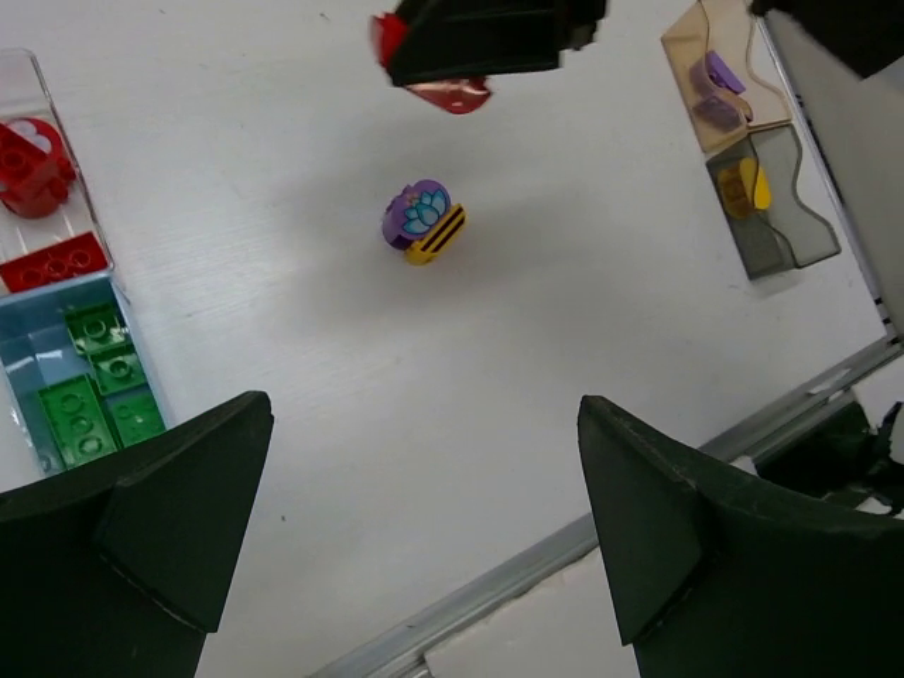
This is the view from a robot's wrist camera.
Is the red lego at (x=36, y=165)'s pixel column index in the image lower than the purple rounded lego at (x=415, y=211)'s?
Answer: Yes.
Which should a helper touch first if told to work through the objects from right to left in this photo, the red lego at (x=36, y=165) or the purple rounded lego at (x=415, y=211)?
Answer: The purple rounded lego.
